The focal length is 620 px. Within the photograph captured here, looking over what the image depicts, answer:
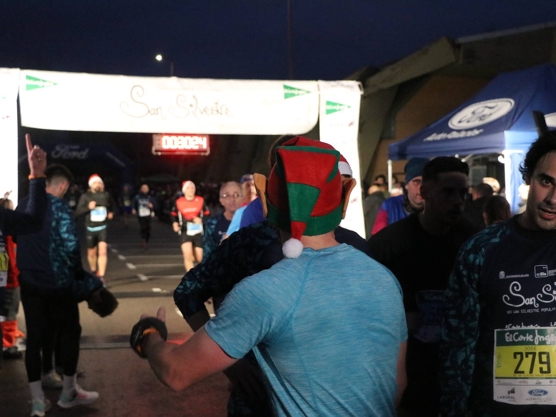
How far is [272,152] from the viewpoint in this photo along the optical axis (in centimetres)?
285

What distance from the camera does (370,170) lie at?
25.8m

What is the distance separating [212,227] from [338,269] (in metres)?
5.71

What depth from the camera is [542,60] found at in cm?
2003

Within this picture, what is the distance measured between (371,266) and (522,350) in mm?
947

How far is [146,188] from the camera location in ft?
65.5

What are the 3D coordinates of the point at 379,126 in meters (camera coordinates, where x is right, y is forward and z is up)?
(4.04, 24.55, 3.27)

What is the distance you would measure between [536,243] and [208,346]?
57.2 inches

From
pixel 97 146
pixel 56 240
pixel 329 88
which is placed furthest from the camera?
pixel 97 146

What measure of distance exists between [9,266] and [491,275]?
5628 millimetres

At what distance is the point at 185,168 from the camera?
54.0 m

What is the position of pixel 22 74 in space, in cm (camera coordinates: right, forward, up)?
(-257, 621, 135)

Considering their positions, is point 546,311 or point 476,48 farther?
point 476,48

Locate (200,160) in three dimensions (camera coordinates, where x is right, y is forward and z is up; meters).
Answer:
(-6.32, 50.38, 3.92)

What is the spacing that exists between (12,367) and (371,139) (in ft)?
64.9

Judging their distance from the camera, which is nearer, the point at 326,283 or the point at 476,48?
the point at 326,283

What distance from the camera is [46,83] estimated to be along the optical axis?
248 inches

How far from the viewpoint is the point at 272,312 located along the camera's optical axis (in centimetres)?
159

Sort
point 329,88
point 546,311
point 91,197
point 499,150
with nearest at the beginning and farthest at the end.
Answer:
point 546,311 < point 329,88 < point 499,150 < point 91,197

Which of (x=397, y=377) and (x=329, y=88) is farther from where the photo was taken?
(x=329, y=88)

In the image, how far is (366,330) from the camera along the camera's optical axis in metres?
1.70

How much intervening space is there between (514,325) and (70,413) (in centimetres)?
418

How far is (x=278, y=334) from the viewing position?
5.33 feet
